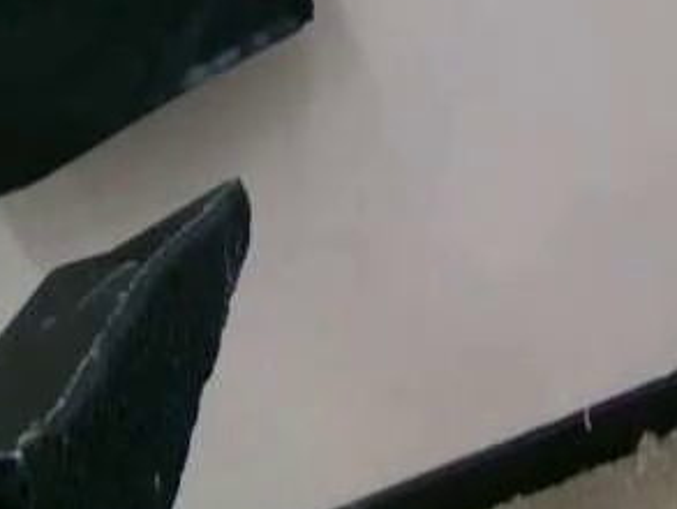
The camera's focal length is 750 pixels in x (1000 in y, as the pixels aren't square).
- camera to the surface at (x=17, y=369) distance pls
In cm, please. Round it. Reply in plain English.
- The camera sees the surface at (x=17, y=369) at a depth of 9 cm.
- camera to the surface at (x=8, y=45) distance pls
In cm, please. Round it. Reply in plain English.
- The camera sees the surface at (x=8, y=45) at a depth of 53 cm.
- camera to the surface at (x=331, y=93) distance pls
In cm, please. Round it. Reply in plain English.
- The camera sees the surface at (x=331, y=93) at a depth of 57 cm.
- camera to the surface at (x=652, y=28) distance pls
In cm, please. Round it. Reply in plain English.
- The camera sees the surface at (x=652, y=28) at a depth of 51 cm.
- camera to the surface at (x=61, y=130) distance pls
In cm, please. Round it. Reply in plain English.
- The camera sees the surface at (x=61, y=130) at a depth of 55 cm.
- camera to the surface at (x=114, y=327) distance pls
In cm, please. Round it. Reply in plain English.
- The camera sees the surface at (x=114, y=327) at a depth of 9 cm.
